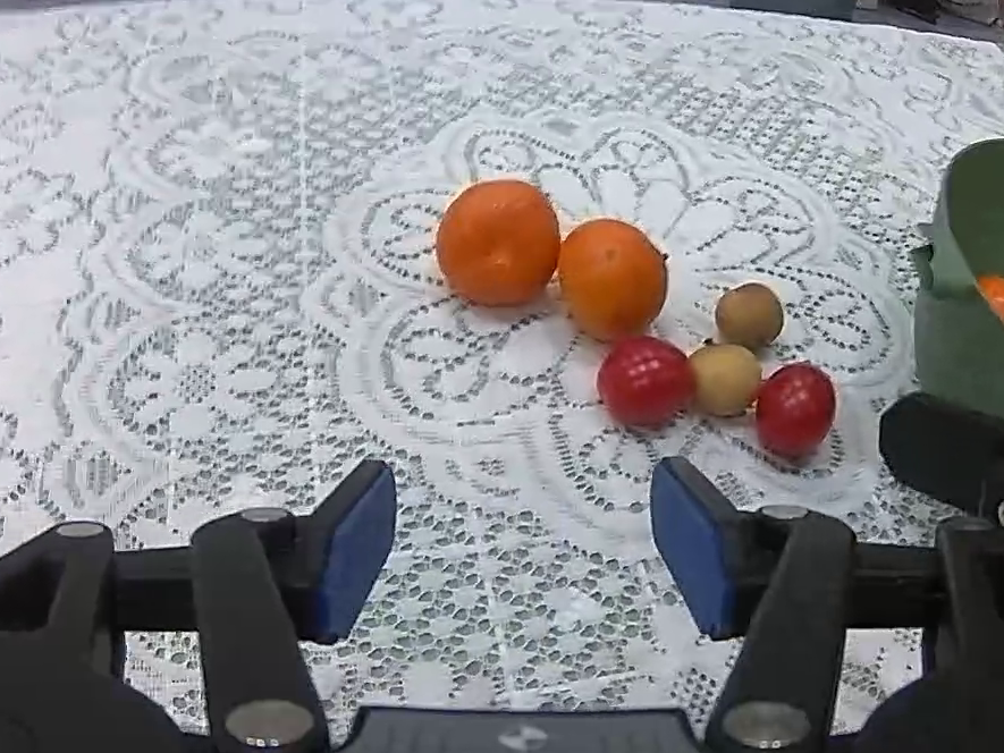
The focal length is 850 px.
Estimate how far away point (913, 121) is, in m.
0.50
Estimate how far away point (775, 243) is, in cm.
37.9
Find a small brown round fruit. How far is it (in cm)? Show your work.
Location: (727, 377)
Edges: (725, 344), (729, 415)
Size in pixels = sqrt((729 - 725)^2 + (415 - 344)^2) = 71 px
Actual size: about 2.5 cm
Distance from the camera = focal length * actual size / size in pixels = 850 * 2.5 / 71 = 29.9 cm
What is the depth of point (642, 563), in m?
0.25
